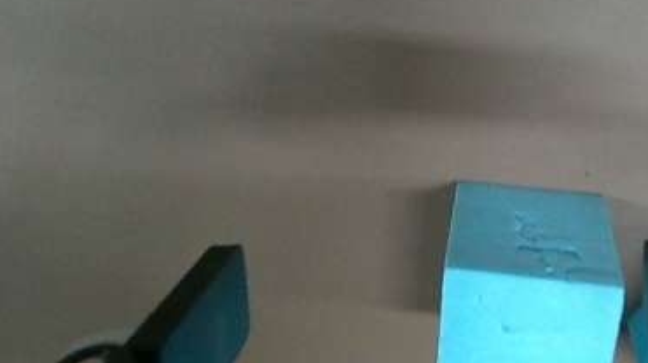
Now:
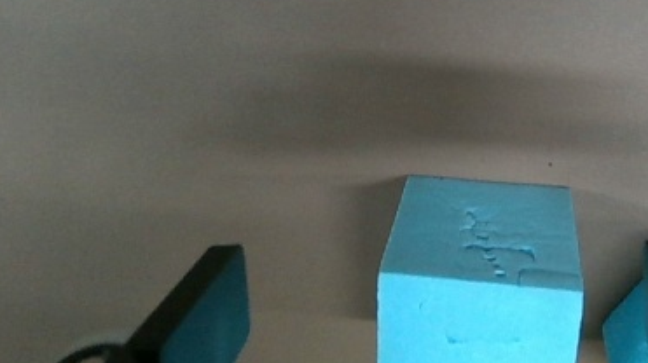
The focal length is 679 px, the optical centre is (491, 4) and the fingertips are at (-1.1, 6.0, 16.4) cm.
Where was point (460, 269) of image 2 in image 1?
[515, 267]
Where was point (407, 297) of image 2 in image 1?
[469, 290]
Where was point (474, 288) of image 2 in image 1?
[527, 284]
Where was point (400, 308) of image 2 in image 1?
[462, 300]
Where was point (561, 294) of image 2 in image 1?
[604, 289]
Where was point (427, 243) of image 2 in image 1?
[483, 243]
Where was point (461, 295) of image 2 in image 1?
[516, 289]
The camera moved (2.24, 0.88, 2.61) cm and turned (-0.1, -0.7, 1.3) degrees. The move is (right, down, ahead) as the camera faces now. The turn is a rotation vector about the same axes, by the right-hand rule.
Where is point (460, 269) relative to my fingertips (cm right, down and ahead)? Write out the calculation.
In image 1: (515, 267)
Lens distortion: small
With the camera's turn undone = (515, 267) rotated by (0.1, 0.7, -1.3) degrees = (529, 265)
Disparity in x = 529 − 460 = 69 px
Pixels from centre = 529 − 491 = 38 px
Depth = (focal length × move right − pixels from centre × move ahead) ÷ disparity = (679 × 2.24 − 38 × 2.61) ÷ 69 = (1520.96 − 99.18) ÷ 69 = 1421.78 ÷ 69 = 20.6 cm
Right of the camera = (x − centre x) × depth ÷ focal length = (460 − 491) × 20.6 ÷ 679 = -0.9 cm
Down from the camera = (y − centre y) × depth ÷ focal length = (269 − 4) × 20.6 ÷ 679 = 8.0 cm
From the fingertips = (right, down, depth) − fingertips = (-0.9, 8.0, 20.6) − (-1.1, 6.0, 16.4) = (0.2, 2.0, 4.2) cm
Would closing now pinch that exact spot? no
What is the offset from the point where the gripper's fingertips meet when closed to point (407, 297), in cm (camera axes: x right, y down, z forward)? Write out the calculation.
In image 1: (469, 290)
Lens distortion: small
With the camera's turn undone = (469, 290) rotated by (0.1, 0.7, -1.3) degrees = (484, 289)
Disparity in x = 484 − 407 = 77 px
Pixels from centre = 484 − 491 = -7 px
Depth = (focal length × move right − pixels from centre × move ahead) ÷ disparity = (679 × 2.24 − (-7) × 2.61) ÷ 77 = (1520.96 − (-18.27)) ÷ 77 = 1539.23 ÷ 77 = 20.0 cm
Right of the camera = (x − centre x) × depth ÷ focal length = (407 − 491) × 20.0 ÷ 679 = -2.5 cm
Down from the camera = (y − centre y) × depth ÷ focal length = (297 − 4) × 20.0 ÷ 679 = 8.6 cm
From the fingertips = (right, down, depth) − fingertips = (-2.5, 8.6, 20.0) − (-1.1, 6.0, 16.4) = (-1.4, 2.6, 3.6) cm
Would closing now pinch that exact spot? no
